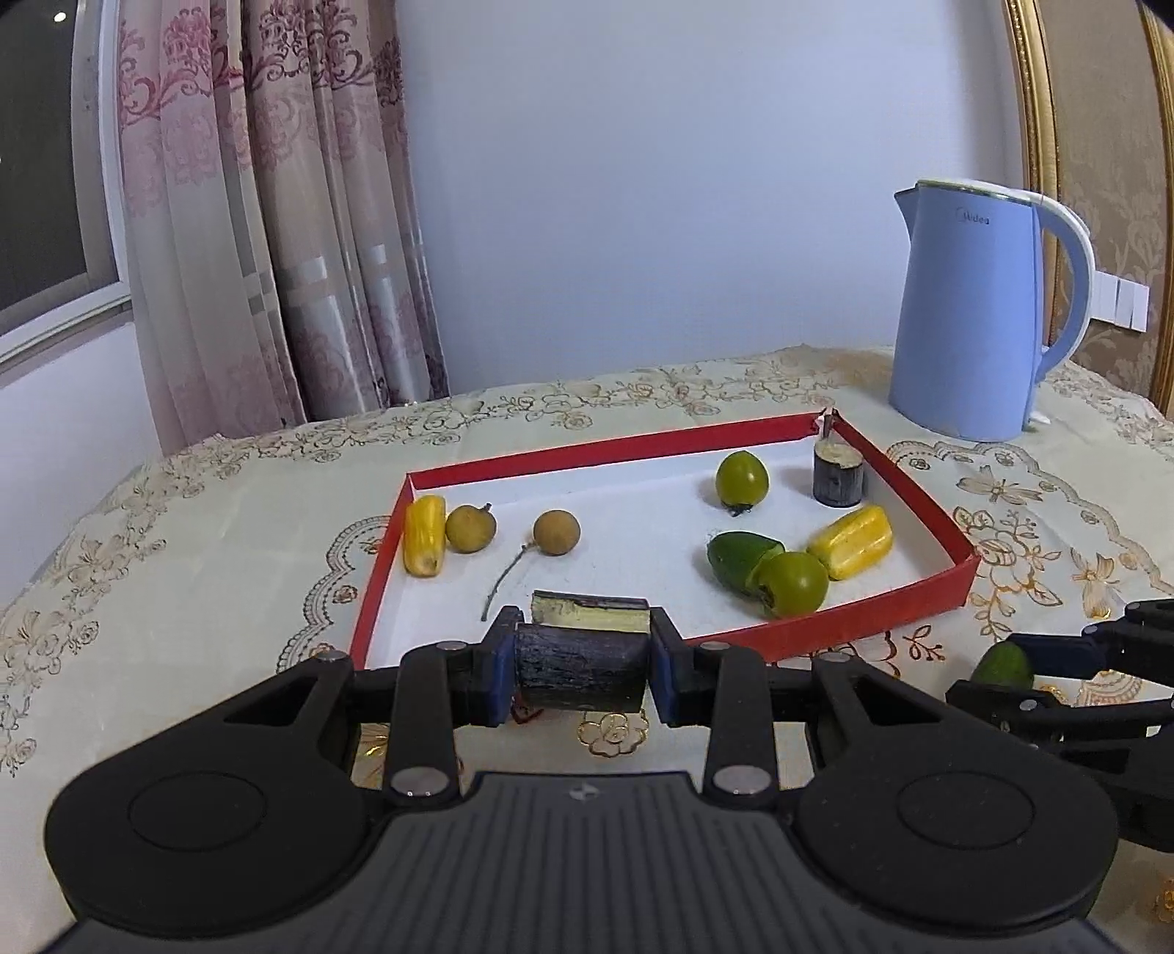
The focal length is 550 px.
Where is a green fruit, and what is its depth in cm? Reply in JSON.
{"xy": [735, 555], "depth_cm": 27.4}
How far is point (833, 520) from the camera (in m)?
0.33
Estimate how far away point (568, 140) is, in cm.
98.9
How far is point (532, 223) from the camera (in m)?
1.10
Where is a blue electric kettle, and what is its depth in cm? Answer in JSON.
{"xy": [972, 359], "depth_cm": 38.2}
